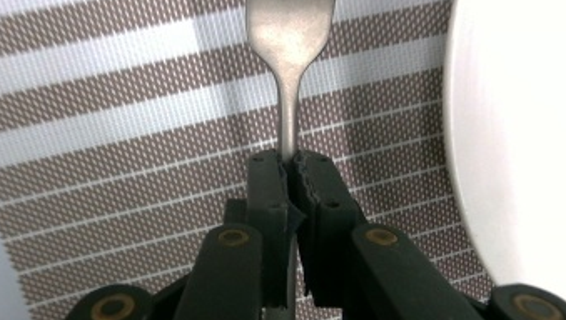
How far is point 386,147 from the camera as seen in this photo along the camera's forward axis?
0.445ft

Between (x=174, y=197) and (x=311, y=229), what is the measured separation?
66 millimetres

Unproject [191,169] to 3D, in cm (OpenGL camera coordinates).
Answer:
(-3.2, -0.3, -12.4)

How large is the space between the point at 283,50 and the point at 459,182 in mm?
61

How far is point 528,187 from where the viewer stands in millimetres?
121

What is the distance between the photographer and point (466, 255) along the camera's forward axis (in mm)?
151

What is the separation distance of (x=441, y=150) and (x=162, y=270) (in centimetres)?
11.2

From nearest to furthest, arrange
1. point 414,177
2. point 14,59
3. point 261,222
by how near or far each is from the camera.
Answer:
1. point 261,222
2. point 14,59
3. point 414,177

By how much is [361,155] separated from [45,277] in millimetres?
120

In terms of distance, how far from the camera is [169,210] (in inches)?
4.92

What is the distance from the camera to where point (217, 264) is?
0.201ft

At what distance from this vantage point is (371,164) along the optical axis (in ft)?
0.446

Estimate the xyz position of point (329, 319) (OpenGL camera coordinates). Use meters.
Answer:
(0.018, -0.063, -0.145)

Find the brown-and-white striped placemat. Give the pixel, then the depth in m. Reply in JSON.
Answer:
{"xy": [94, 125], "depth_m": 0.115}

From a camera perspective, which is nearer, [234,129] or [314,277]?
[314,277]

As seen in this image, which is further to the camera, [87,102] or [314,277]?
[87,102]

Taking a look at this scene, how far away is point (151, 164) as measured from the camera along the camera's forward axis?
121 mm

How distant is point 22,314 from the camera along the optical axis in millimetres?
122

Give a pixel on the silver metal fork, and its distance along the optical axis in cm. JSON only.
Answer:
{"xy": [289, 34], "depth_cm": 8.7}
